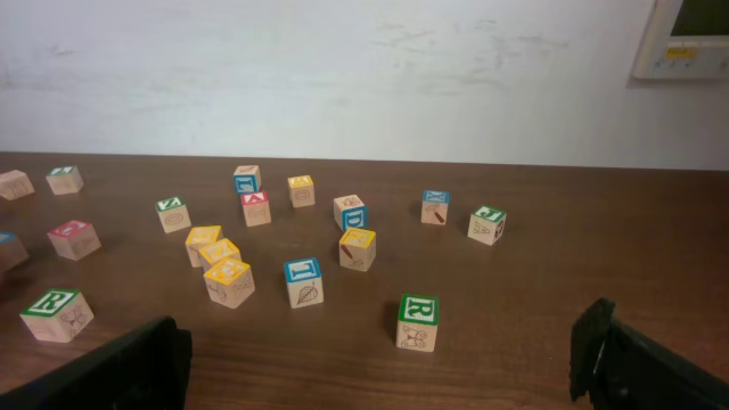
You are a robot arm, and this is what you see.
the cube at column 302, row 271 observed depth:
0.334 m
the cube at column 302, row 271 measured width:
0.030 m
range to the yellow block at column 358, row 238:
0.379 m
